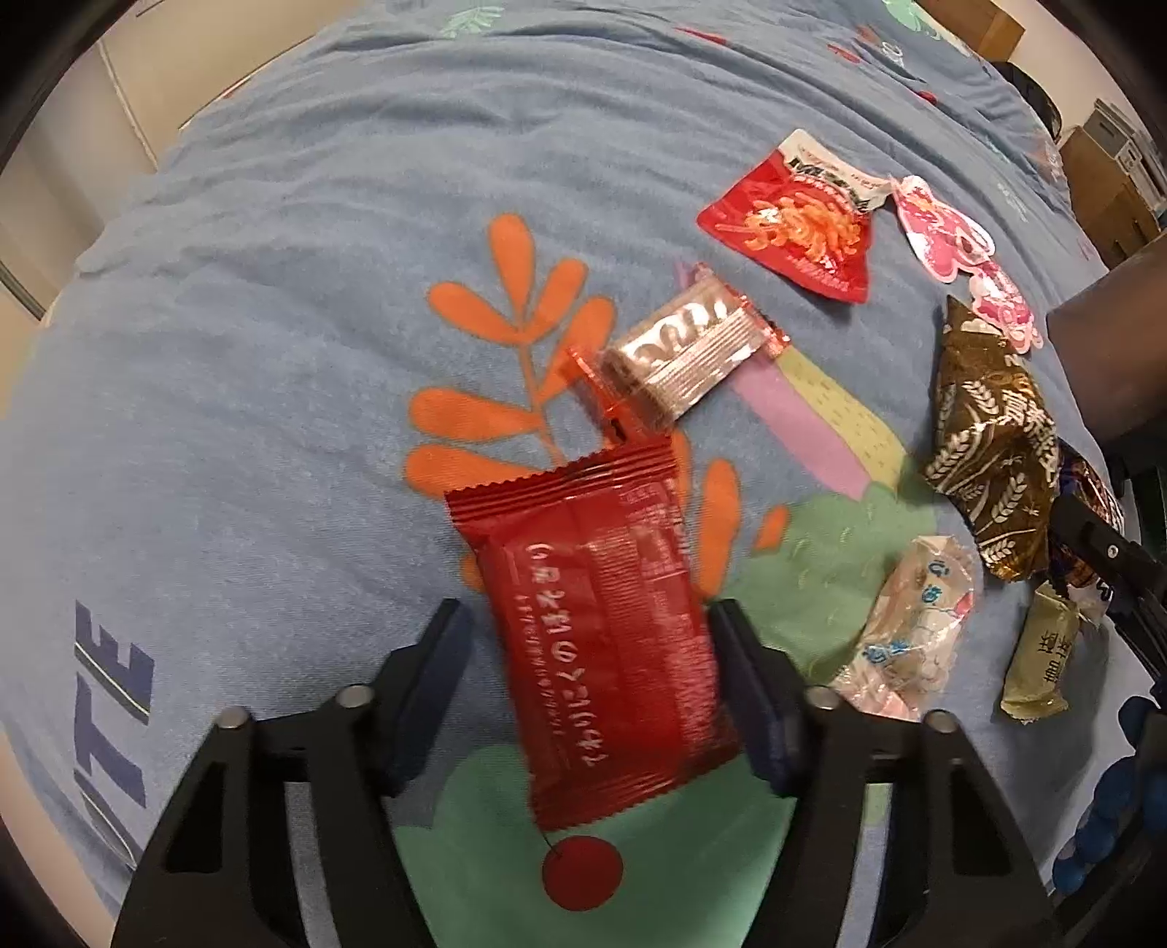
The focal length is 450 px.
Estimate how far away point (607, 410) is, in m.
0.110
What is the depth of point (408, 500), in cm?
10.2
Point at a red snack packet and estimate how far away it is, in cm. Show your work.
Position in the image: (612, 642)
Opposite edges: (507, 661), (699, 607)
Span in pixels = sqrt((699 - 507)**2 + (661 - 607)**2) = 199 px
Actual span ~ 4.3 cm
Depth = focal length * actual span / span in pixels = 450 * 4.3 / 199 = 9.7 cm
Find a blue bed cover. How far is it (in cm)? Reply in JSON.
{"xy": [292, 292], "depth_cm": 11.4}
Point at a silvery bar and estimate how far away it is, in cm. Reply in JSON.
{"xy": [685, 351], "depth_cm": 10.8}
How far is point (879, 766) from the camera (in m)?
0.053
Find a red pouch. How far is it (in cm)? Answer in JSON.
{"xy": [794, 219], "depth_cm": 13.3}
